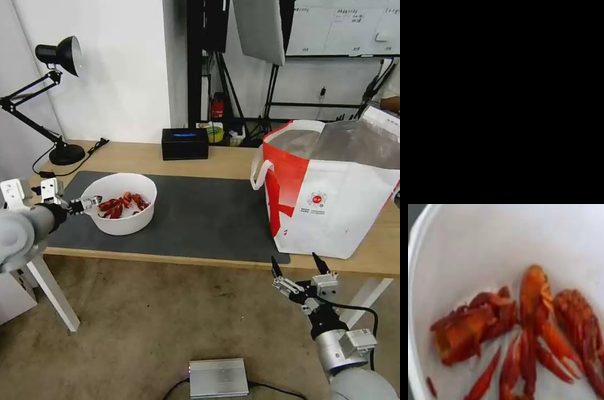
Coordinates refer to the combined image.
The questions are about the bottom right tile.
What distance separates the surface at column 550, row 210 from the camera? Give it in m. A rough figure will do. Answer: 0.29m
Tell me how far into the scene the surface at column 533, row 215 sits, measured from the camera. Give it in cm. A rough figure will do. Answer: 29cm
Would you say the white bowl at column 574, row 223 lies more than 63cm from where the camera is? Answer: no
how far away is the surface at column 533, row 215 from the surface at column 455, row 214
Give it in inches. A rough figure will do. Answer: 3in
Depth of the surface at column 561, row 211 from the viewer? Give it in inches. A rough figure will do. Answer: 11in
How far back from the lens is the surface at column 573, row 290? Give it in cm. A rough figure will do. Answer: 31cm
